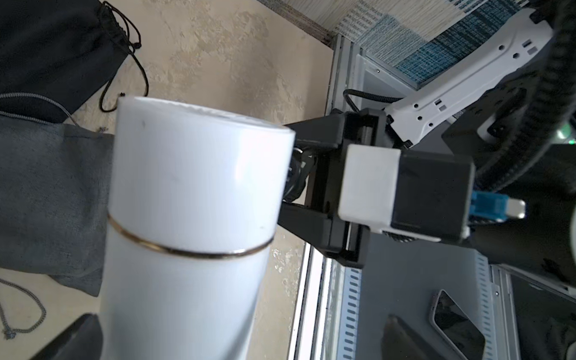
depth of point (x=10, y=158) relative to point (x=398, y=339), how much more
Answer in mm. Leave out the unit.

169

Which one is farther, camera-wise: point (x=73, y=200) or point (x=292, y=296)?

point (x=292, y=296)

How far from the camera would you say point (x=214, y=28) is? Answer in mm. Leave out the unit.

532

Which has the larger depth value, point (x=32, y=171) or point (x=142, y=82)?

point (x=142, y=82)

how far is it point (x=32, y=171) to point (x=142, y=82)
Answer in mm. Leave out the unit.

213

